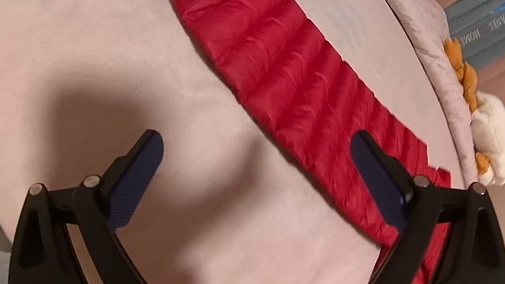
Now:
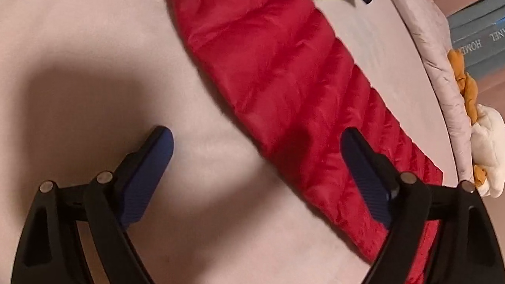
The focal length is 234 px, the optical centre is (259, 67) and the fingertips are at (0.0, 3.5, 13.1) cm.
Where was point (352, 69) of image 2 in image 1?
[322, 44]
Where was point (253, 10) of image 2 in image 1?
out of view
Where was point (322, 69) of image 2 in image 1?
[291, 43]
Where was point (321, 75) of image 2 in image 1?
[292, 50]
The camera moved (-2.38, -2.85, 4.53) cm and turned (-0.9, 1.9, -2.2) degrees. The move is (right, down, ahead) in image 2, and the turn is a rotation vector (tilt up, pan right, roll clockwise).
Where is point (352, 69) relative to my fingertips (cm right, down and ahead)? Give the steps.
Same point in image 1: (322, 44)
Lens distortion: too large to triangulate
Depth by eye ≈ 20.5 cm
Right of the camera ≈ 8.6 cm
Down from the camera ≈ 0.1 cm
Offset = (right, down, depth) − fingertips = (8.6, 0.1, 20.5) − (0.0, 3.5, 13.1) = (8.6, -3.4, 7.4) cm
Between the fingers? no
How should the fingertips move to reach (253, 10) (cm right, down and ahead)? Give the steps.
Same point in image 1: out of view, so can't triangulate
Depth by eye ≈ 14.0 cm
Right of the camera = (x − centre x) × depth / focal length = (253 − 259) × 14.0 / 234 = -0.4 cm
Down from the camera = (y − centre y) × depth / focal length = (10 − 67) × 14.0 / 234 = -3.4 cm
Offset = (right, down, depth) − fingertips = (-0.4, -3.4, 14.0) − (0.0, 3.5, 13.1) = (-0.4, -6.9, 0.9) cm
Between the fingers? no
